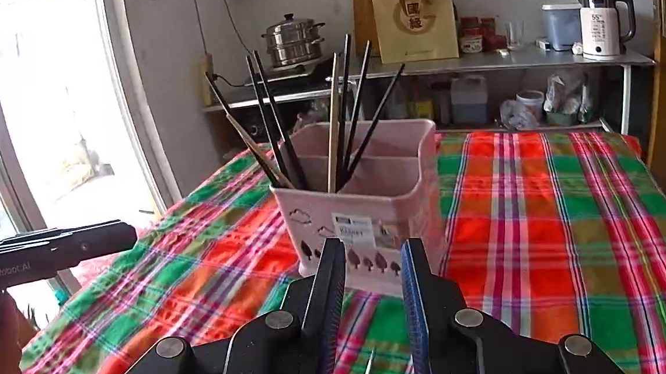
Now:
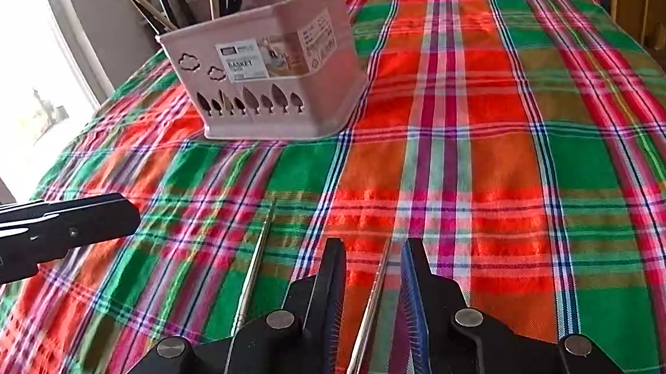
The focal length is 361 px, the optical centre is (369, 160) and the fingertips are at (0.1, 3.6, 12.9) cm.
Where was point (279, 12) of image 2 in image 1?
[398, 204]
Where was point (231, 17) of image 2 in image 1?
[352, 197]
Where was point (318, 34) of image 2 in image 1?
[421, 218]
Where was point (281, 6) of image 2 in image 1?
[400, 200]
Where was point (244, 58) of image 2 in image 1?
[357, 229]
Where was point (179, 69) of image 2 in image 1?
[288, 218]
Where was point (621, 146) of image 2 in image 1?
[644, 313]
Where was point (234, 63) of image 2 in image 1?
[346, 230]
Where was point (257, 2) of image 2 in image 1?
[367, 176]
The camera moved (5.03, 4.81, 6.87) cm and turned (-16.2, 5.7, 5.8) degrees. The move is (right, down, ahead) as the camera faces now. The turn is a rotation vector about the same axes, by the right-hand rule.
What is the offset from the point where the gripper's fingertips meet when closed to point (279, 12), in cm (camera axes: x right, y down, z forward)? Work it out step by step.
In image 1: (398, 204)
Lens distortion: too large to triangulate
Depth by eye: about 20.9 cm
Right of the camera: about -5.7 cm
Down from the camera: about -9.3 cm
From the fingertips = (right, down, depth) - fingertips = (-5.7, -9.3, 20.9) - (0.1, 3.6, 12.9) = (-5.8, -12.9, 8.0) cm
If I closed now, would that point be between the fingertips? no
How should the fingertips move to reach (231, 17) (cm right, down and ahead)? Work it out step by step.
In image 1: (352, 197)
Lens distortion: too large to triangulate
Depth by eye: about 21.8 cm
Right of the camera: about -9.4 cm
Down from the camera: about -9.7 cm
From the fingertips = (right, down, depth) - fingertips = (-9.4, -9.7, 21.8) - (0.1, 3.6, 12.9) = (-9.5, -13.3, 8.9) cm
If I closed now, would that point be between the fingertips? no
